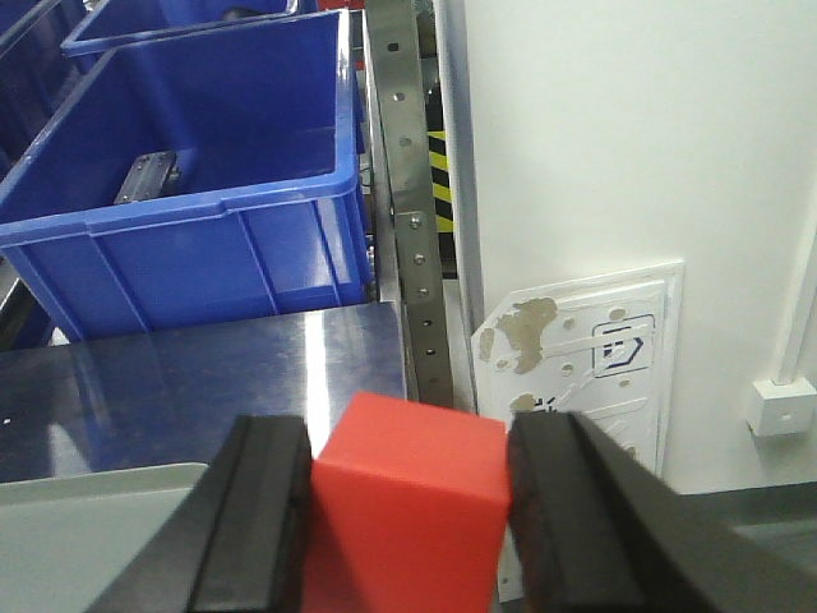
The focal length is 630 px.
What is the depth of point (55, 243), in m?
0.59
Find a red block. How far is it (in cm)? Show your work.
Pixel: (412, 488)
Edge pixels: (313, 501), (506, 515)
Apparent size = √((506 − 313)² + (515 − 501)²) = 194 px
Real size ≈ 3.0 cm
Distance from the camera = focal length × real size / apparent size = 630 × 3.0 / 194 = 9.7 cm
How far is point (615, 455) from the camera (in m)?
0.09
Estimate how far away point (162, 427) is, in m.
0.55
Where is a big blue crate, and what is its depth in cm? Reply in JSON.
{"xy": [259, 236], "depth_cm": 61.1}
